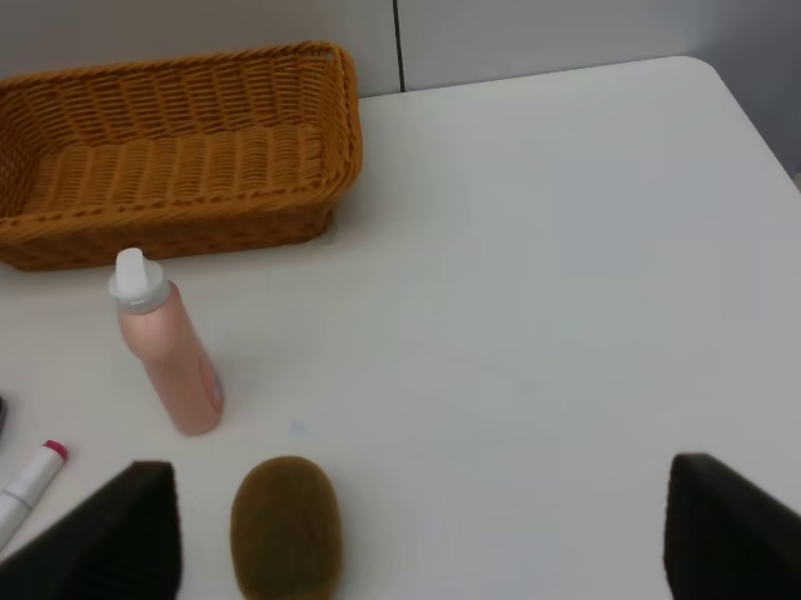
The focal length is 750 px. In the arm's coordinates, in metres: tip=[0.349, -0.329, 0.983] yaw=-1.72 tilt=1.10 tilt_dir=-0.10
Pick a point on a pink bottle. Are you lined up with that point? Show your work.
Pink bottle: at (169, 356)
Going straight down, the gripper lands: below the picture
Error right in the picture ≈ -0.140 m
Error up in the picture ≈ 0.179 m
Picture right, in the arm's axes = (cos(yaw), sin(yaw)) = (cos(-1.72), sin(-1.72)) = (-0.149, -0.989)
Picture up, in the arm's axes = (-sin(yaw), cos(yaw)) = (0.989, -0.149)
Move = error right × picture right + error up × picture up = -0.140 × (-0.149, -0.989) + 0.179 × (0.989, -0.149) = (0.198, 0.112) m
Goal = tip + move = (0.349, -0.329) + (0.198, 0.112) = (0.547, -0.217) m
Length of the move = √(0.198² + 0.112²) = 0.227 m
Lined up (within 0.02 m)? 0.227 ≥ 0.02, so no
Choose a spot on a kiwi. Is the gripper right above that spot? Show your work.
Kiwi: at (285, 525)
Going straight down, the gripper lands: below the picture
Error right in the picture ≈ -0.081 m
Error up in the picture ≈ 0.103 m
Picture right, in the arm's axes = (cos(yaw), sin(yaw)) = (cos(-1.72), sin(-1.72)) = (-0.149, -0.989)
Picture up, in the arm's axes = (-sin(yaw), cos(yaw)) = (0.989, -0.149)
Move = error right × picture right + error up × picture up = -0.081 × (-0.149, -0.989) + 0.103 × (0.989, -0.149) = (0.114, 0.065) m
Goal = tip + move = (0.349, -0.329) + (0.114, 0.065) = (0.463, -0.264) m
Length of the move = √(0.114² + 0.065²) = 0.131 m
Lined up (within 0.02 m)? 0.131 ≥ 0.02, so no
